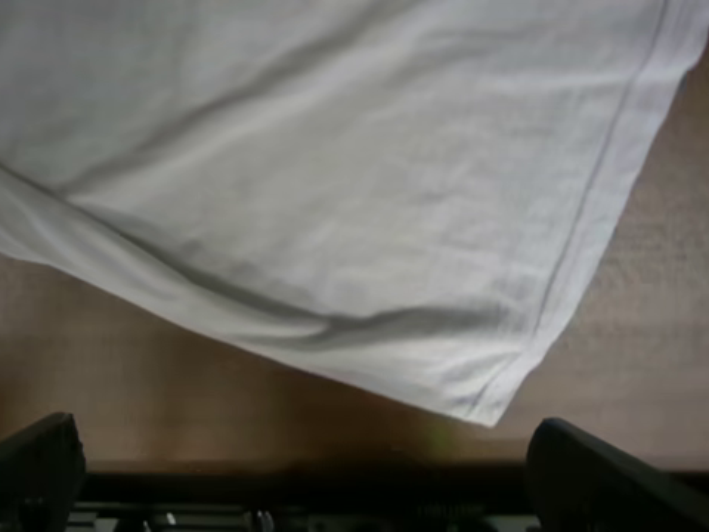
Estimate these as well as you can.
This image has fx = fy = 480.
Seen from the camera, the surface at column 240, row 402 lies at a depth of 32 cm.
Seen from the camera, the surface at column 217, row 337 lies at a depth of 29 cm.
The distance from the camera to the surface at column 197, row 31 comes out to 21 cm.
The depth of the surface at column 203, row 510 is 35 cm.
